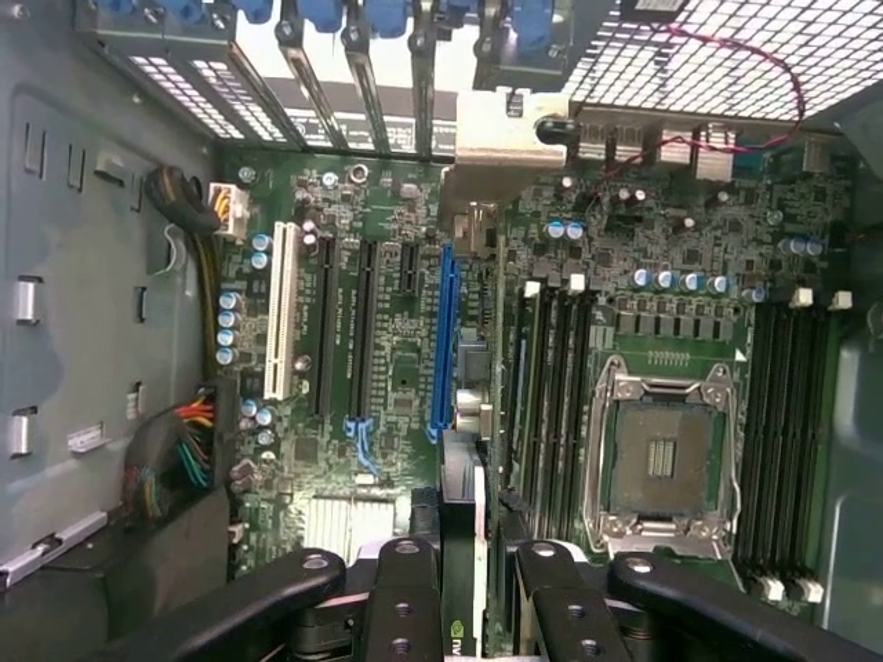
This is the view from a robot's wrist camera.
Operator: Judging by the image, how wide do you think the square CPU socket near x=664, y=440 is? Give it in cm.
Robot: I'd say 5.1 centimeters.
